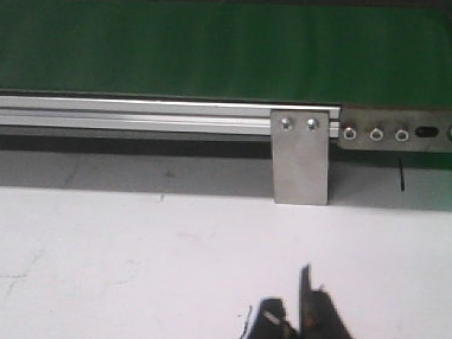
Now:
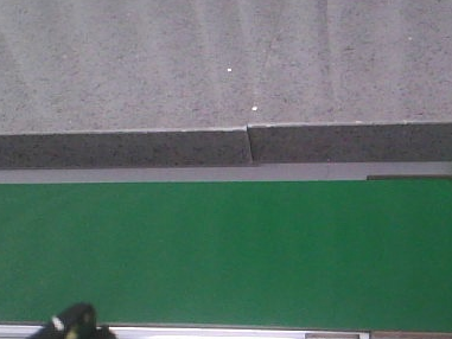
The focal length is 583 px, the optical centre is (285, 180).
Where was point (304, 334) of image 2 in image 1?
[269, 109]
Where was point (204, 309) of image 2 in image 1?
[161, 87]
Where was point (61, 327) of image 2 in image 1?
on the gripper
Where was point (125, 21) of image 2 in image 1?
out of view
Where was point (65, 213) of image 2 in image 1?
[15, 18]
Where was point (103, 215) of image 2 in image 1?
[57, 20]
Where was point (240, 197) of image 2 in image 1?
[208, 13]
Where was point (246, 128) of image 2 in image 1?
out of view
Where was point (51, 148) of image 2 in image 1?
out of view
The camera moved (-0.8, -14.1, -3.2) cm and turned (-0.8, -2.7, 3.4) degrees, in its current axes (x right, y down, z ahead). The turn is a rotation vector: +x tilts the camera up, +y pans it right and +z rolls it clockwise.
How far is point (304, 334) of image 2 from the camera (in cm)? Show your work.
Same point in image 1: (269, 109)
Lens distortion: small
With the camera's turn undone = (269, 109) rotated by (0.8, 2.7, -3.4) degrees = (292, 101)
Shift in y = 101 − 334 = -233 px
Pixels from centre = 101 − 180 = -79 px
Depth = (focal length × move down − pixels from centre × move ahead) / shift = (583 × (-14.1) − (-79) × (-3.2)) / (-233) = (-8220.3 − 252.8) / (-233) = -8473.1 / (-233) = 36.4 cm
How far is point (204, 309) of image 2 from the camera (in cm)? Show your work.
Same point in image 1: (161, 87)
Lens distortion: small
With the camera's turn undone = (161, 87) rotated by (0.8, 2.7, -3.4) degrees = (184, 86)
Shift in y = 86 − 309 = -223 px
Pixels from centre = 86 − 180 = -94 px
Depth = (focal length × move down − pixels from centre × move ahead) / shift = (583 × (-14.1) − (-94) × (-3.2)) / (-223) = (-8220.3 − 300.8) / (-223) = -8521.1 / (-223) = 38.2 cm
